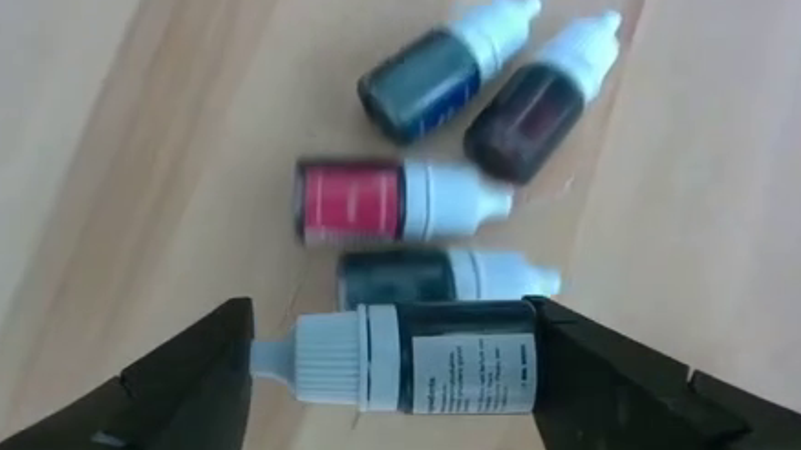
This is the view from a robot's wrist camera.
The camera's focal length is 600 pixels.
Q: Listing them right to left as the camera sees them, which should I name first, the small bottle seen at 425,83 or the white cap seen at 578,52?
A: The white cap.
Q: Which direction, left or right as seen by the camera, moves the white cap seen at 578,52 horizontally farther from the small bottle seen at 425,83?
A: Right.
